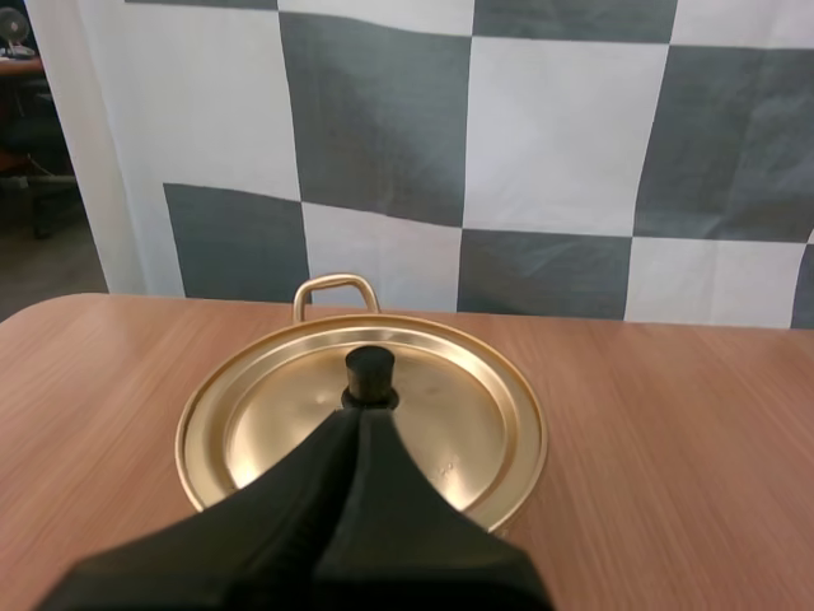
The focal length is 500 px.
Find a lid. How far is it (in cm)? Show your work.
Pixel: (274, 425)
Edges: (200, 386), (540, 411)
Size in the image = √((540 − 200)² + (411 − 386)²) = 341 px
Actual size ≈ 16.9 cm
Depth = focal length × actual size ÷ size in the image = 500 × 16.9 ÷ 341 = 24.8 cm
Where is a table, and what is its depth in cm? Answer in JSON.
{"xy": [674, 433], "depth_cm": 33.0}
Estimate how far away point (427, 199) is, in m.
0.44
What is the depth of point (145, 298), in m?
0.47
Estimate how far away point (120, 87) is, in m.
0.46
